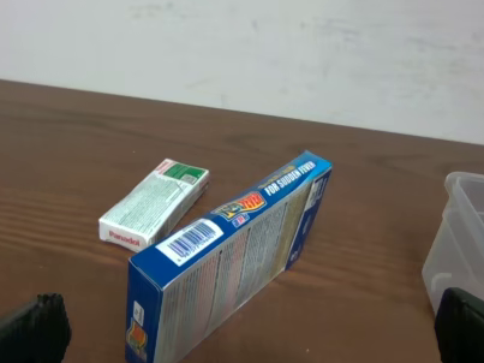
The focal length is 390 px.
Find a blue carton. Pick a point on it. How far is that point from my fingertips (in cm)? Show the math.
Where the fingertips would meet: at (239, 310), depth ~ 9.5 cm
Blue carton: at (196, 275), depth ~ 20.8 cm
Ahead = object depth - fingertip depth = 20.8 - 9.5 = 11.3 cm
Right of the fingertips ~ -2.4 cm
Down from the fingertips ~ 2.1 cm
Distance = sqrt(ahead**2 + right**2 + down**2) = sqrt(11.3**2 + (-2.4)**2 + 2.1**2) = 11.7 cm
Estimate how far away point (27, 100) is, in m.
0.57
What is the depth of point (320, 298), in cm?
31.7
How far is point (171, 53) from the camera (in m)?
0.58
